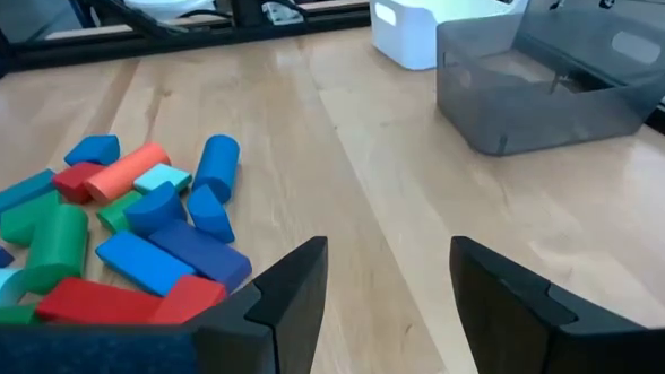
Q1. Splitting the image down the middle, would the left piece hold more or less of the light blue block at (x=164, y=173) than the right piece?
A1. more

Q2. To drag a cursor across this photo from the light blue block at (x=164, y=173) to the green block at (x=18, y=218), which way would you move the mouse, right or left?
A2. left

